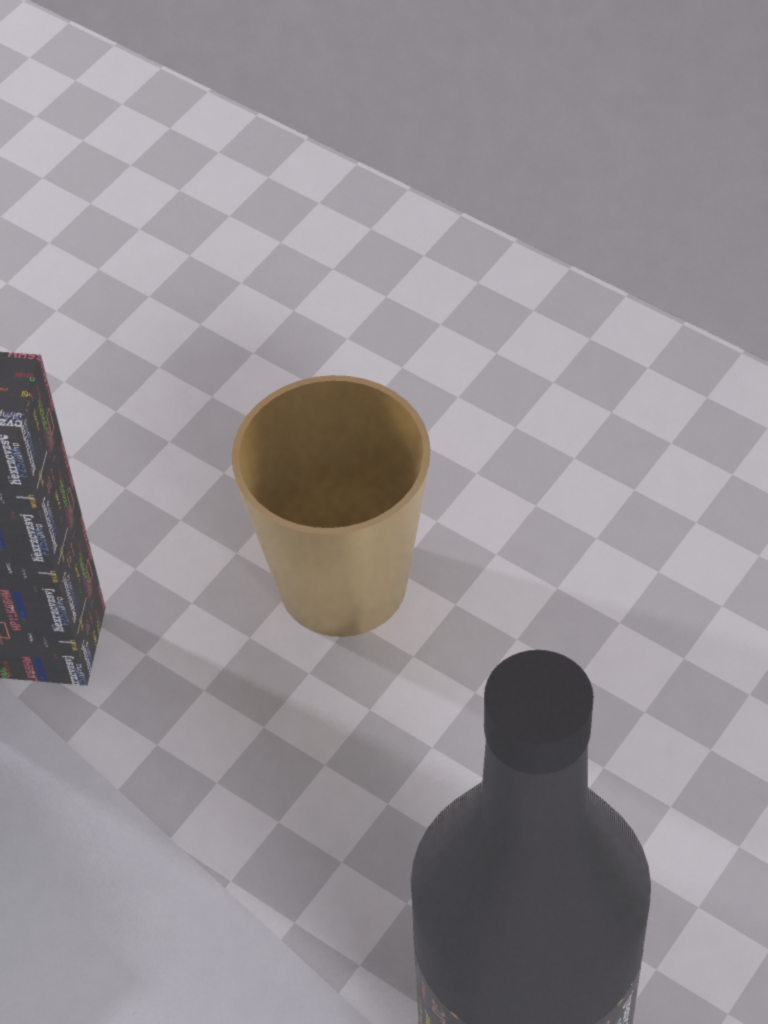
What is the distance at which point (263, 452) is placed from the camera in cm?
93.2

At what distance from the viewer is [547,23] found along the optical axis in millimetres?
2399

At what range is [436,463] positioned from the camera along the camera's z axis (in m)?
1.02

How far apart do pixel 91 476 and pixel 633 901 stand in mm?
434

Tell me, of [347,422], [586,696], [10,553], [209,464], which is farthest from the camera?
[209,464]

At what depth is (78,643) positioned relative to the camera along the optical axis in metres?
0.93

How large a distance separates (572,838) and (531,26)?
1.87 meters

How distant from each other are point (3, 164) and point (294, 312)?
190 millimetres

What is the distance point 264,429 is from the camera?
36.44 inches

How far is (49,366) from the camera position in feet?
3.48

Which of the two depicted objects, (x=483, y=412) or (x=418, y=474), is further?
(x=483, y=412)

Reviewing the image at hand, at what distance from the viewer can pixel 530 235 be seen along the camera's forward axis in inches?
87.24

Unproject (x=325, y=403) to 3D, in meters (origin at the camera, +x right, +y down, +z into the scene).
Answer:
(-0.025, -0.047, 0.934)

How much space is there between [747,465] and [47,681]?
337mm

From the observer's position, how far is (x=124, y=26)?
2420 mm

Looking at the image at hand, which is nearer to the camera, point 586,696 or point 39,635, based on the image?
point 586,696

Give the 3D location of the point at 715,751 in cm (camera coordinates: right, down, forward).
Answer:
(14.1, 10.2, 92.4)

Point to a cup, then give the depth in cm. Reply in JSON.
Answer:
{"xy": [334, 481], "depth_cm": 96.9}
